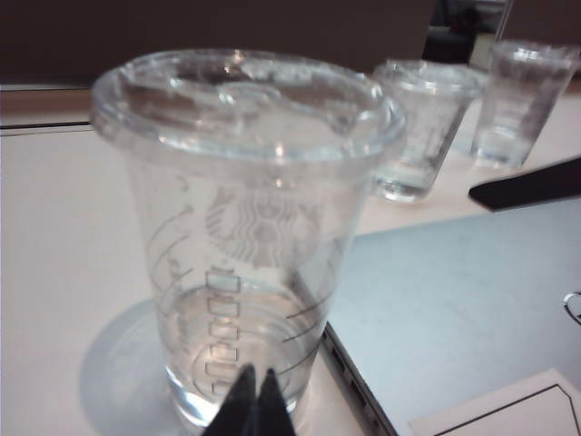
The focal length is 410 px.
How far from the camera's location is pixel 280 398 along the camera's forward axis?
0.280 ft

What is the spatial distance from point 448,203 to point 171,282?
34.2 centimetres

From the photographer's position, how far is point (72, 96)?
0.544 m

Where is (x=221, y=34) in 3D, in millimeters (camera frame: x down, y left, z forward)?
(-270, 113, 606)

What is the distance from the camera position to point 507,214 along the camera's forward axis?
354mm

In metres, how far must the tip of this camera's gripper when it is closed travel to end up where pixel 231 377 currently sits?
0.059

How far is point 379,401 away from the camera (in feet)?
0.628

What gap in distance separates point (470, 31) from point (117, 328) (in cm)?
114.0

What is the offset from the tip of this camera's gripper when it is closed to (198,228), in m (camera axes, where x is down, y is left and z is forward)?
(-0.035, 0.018, 0.019)

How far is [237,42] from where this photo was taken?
62.2 cm

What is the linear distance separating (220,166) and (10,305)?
0.692ft

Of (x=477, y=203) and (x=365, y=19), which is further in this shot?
(x=365, y=19)

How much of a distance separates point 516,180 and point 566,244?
16.4cm

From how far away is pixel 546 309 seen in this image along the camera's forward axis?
25.8 centimetres

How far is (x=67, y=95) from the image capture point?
54.5 cm

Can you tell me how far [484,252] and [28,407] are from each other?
292 mm

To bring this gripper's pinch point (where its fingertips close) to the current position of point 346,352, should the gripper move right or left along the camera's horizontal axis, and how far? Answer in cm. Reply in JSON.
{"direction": "right", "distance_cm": 3.4}

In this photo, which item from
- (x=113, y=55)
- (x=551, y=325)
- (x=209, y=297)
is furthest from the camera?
(x=113, y=55)

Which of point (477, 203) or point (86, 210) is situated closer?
point (86, 210)

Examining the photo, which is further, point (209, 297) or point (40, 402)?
point (40, 402)

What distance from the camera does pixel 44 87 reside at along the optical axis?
0.552 m

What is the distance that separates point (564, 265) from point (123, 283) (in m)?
0.306

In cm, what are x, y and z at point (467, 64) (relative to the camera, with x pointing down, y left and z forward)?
(-38.6, -42.2, 103.0)

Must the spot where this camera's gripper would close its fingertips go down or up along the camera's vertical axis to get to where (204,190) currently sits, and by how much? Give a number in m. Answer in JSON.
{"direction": "up", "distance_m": 0.045}

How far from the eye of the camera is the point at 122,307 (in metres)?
0.247

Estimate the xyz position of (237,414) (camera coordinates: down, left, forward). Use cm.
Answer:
(3.8, 1.2, 8.1)

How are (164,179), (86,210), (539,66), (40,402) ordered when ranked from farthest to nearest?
(539,66) > (86,210) > (40,402) > (164,179)
